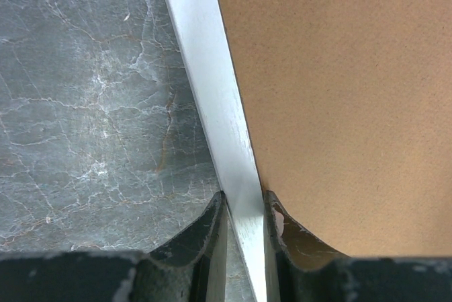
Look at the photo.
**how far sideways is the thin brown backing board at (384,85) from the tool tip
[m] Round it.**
It comes to 0.07 m right.

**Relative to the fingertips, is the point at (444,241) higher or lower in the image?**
The point at (444,241) is lower in the image.

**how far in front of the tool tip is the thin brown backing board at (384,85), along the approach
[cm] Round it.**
That'd be 4 cm.

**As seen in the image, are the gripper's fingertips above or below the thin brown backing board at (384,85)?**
The gripper's fingertips appear below the thin brown backing board at (384,85) in the image.

